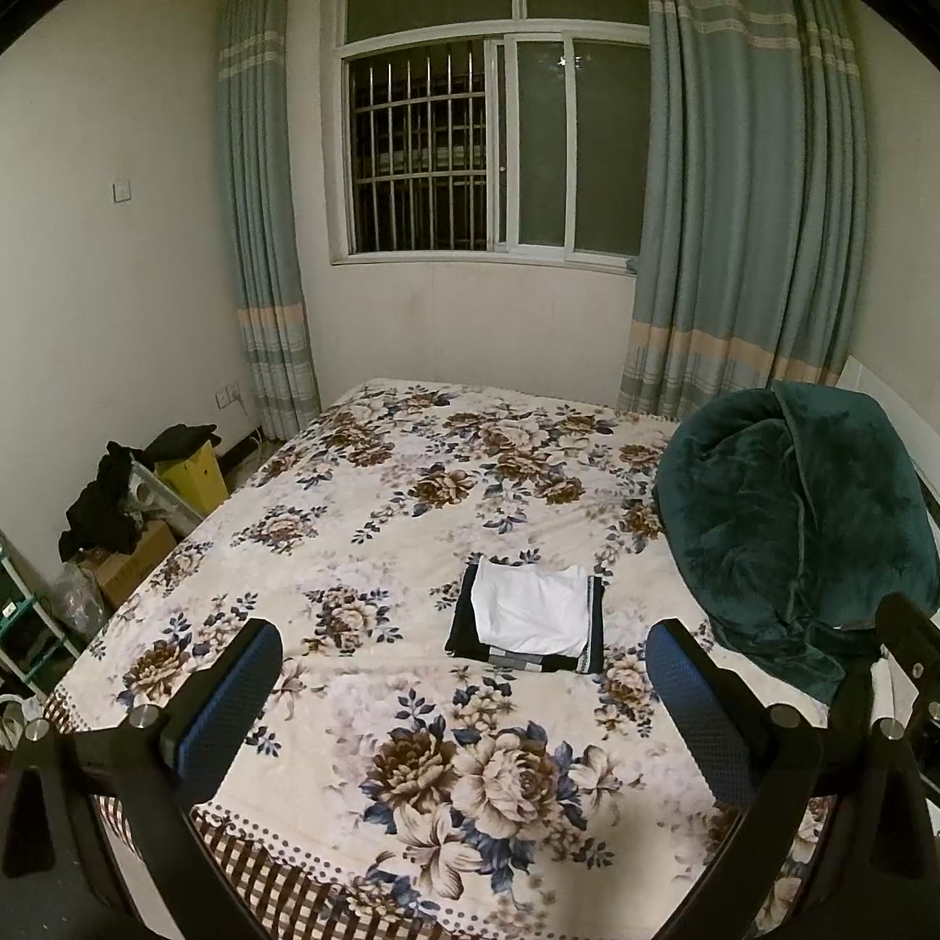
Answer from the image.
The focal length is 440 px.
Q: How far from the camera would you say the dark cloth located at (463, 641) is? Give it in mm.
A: 781 millimeters.
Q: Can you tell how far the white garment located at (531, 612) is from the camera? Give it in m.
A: 0.801 meters.
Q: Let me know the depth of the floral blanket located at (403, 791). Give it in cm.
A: 56.0 centimeters.
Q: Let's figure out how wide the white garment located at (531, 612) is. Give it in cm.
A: 22.6 centimeters.
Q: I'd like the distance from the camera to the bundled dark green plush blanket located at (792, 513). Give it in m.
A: 0.771 meters.
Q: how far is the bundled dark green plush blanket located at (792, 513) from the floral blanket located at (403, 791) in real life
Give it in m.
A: 0.938 meters.
